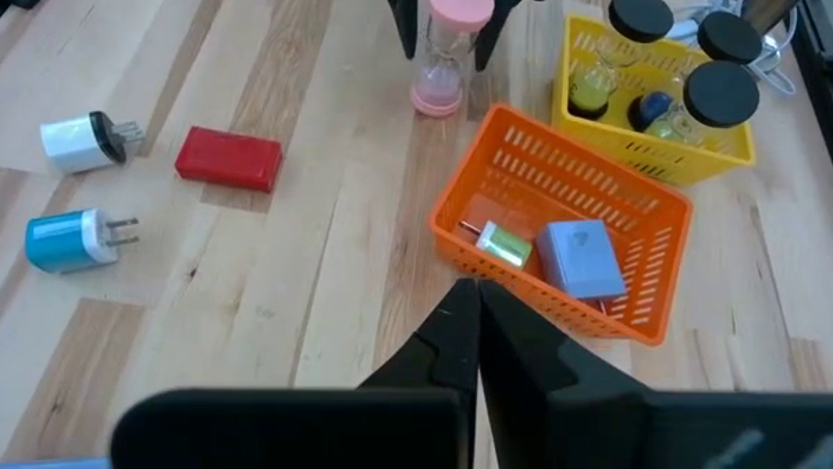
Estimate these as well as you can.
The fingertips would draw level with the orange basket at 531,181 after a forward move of 244 millimeters.
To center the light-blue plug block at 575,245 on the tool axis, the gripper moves 85 millimeters to the right and 68 millimeters down.
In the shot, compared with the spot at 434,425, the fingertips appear higher.
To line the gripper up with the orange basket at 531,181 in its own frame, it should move 65 millimeters to the right and 38 millimeters down.
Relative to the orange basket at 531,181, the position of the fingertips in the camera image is lower.
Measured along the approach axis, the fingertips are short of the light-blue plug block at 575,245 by 187 millimeters.
